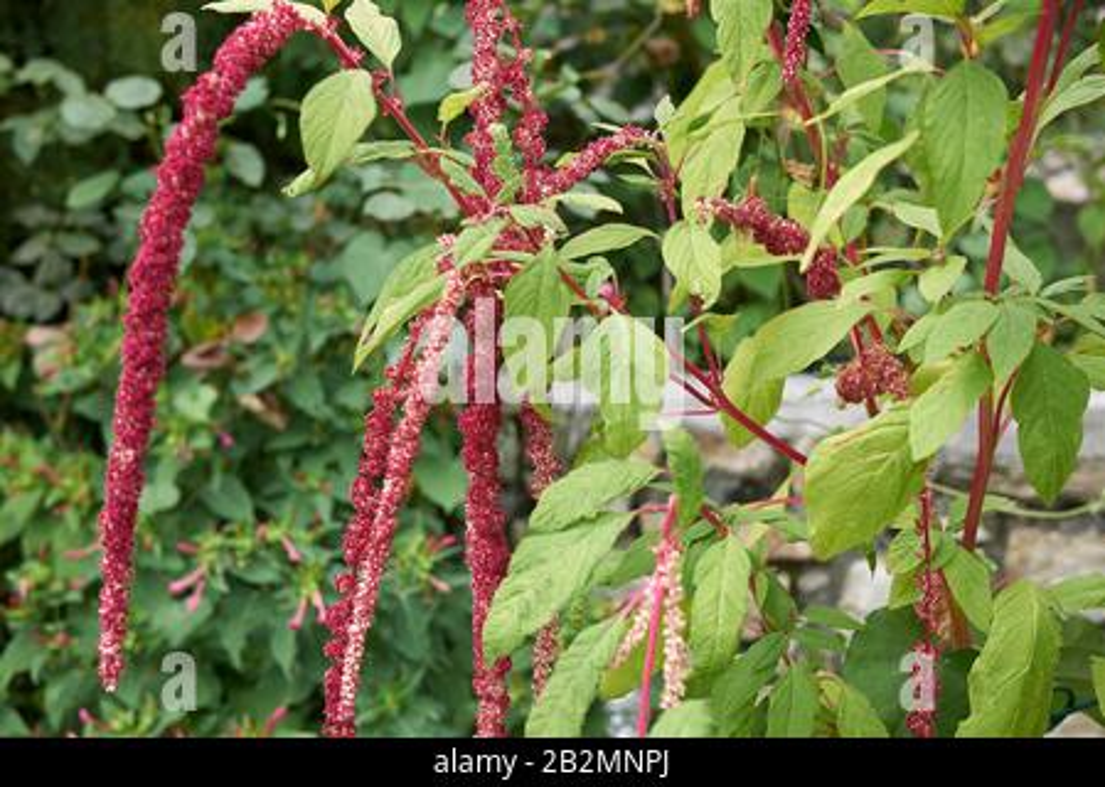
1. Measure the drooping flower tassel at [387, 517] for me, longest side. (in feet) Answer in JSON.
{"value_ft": 1.0}
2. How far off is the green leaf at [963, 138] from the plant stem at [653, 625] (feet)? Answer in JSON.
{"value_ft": 1.2}
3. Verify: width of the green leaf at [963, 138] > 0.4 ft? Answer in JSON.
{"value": false}
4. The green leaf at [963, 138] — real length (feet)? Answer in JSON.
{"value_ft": 0.4}
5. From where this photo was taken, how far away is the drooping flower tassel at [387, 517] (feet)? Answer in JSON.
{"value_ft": 5.6}
